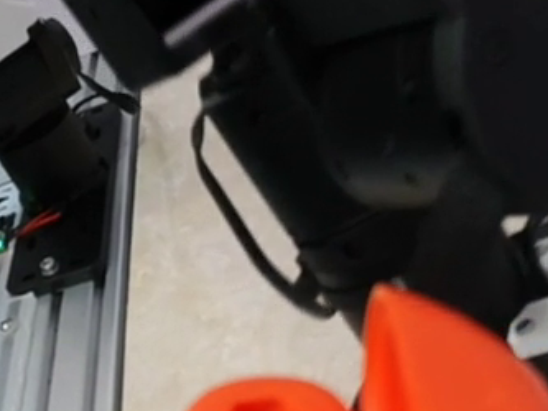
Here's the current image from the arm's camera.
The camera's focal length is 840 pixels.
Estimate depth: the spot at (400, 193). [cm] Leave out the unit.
18.2
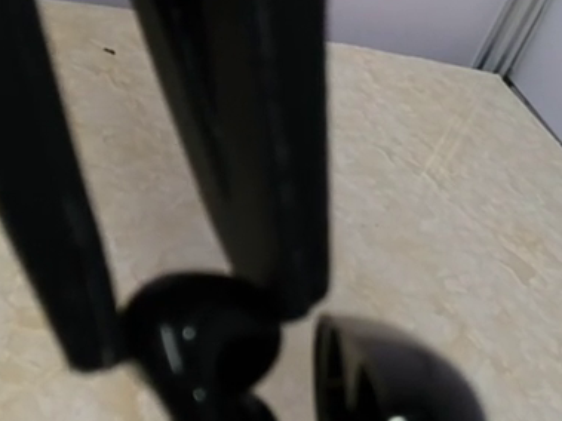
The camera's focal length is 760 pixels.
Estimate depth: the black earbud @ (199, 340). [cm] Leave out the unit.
7.8
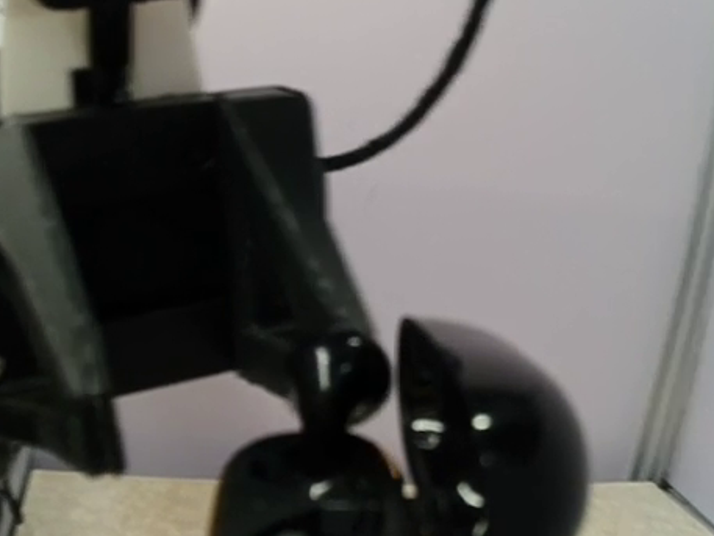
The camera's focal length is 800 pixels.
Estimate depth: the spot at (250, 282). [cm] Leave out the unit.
17.4
